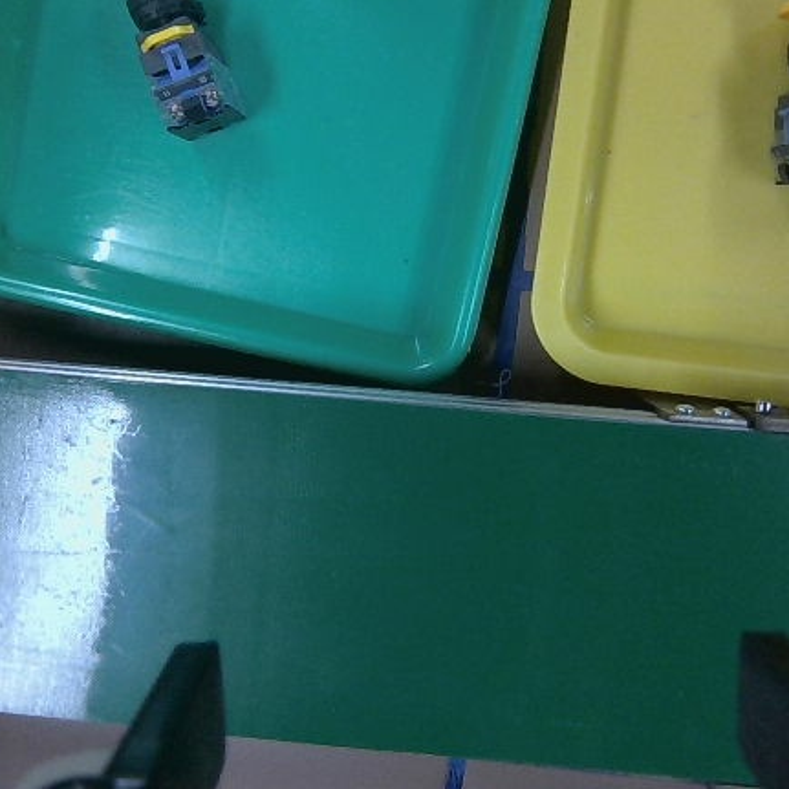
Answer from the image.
**Question:** What's the left-right separation from the fingertips to the teal tray seen at column 321, row 231? Tell me briefly.
**Answer:** Maybe 2.2 in left.

**Question:** Which way and how far, on each of its three axes, should the hand travel to reach the yellow tray seen at column 698, row 277? Reply in plain English.
**Answer:** 4.7 in right, 2.6 in up and 9.6 in forward in the gripper frame.

**Question:** The teal tray seen at column 321, row 231: still ahead of the fingertips after they advance 5.4 in in the direction they face? Write 1 for yes and 0 for no.
**Answer:** 1

**Question:** Give the vertical distance between the gripper's pointing direction and the teal tray seen at column 321, row 231 in the hand-mounted camera view. Tell me briefly.
**Answer:** Approximately 3.4 in up.

